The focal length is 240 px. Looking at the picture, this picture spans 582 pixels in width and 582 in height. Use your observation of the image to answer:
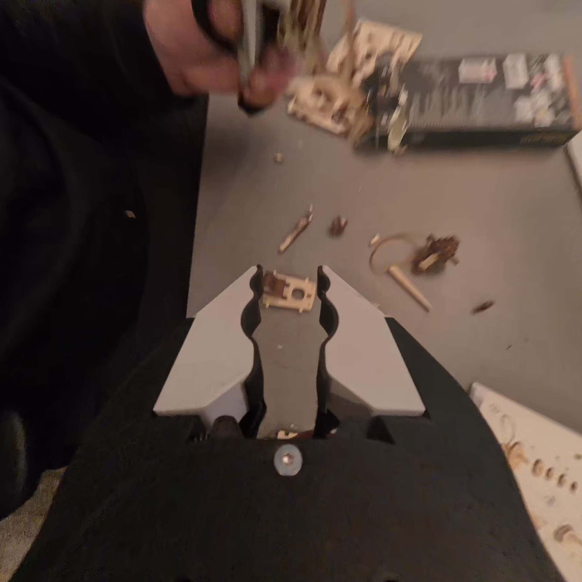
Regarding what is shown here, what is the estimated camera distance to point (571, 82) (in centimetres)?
23.6

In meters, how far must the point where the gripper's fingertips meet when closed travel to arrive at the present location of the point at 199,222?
0.177

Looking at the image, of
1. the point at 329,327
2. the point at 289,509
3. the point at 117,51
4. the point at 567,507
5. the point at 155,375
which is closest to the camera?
the point at 289,509

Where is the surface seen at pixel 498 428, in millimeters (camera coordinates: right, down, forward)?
(151, 100, 177)

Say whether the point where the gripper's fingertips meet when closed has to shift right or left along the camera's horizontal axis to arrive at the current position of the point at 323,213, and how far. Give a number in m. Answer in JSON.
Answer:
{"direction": "right", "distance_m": 0.035}

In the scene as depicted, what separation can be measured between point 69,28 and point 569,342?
0.511 meters

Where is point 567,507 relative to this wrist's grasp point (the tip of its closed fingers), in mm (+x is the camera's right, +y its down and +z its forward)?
(185, 160, 11)

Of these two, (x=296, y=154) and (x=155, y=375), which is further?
(x=296, y=154)

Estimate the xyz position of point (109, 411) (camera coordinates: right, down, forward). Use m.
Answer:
(-0.046, 0.030, 0.062)

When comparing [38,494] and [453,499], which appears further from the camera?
[38,494]

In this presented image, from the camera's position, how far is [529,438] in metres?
0.173

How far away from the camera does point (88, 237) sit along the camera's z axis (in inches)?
8.31

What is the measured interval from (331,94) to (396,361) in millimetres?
130

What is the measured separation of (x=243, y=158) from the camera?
11.61 inches

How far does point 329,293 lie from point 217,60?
0.832ft

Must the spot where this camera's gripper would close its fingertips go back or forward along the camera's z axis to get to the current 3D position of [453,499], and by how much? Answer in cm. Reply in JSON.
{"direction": "back", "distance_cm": 10.8}

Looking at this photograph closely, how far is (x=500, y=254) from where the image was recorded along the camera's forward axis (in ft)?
0.746

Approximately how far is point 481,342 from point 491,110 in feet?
0.737

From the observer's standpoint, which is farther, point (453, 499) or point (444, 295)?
point (444, 295)

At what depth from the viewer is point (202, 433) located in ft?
0.205

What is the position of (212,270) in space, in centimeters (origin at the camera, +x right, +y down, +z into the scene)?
(-8.4, -2.2, 26.1)

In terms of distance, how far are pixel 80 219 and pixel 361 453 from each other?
0.266 m

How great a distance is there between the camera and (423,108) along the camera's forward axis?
0.812 feet

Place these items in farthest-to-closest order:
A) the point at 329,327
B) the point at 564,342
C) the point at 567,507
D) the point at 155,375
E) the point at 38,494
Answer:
the point at 38,494 > the point at 564,342 > the point at 567,507 > the point at 329,327 > the point at 155,375

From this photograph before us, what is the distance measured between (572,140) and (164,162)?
445 mm

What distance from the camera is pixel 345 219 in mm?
257

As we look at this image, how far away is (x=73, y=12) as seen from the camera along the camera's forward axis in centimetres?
21.4
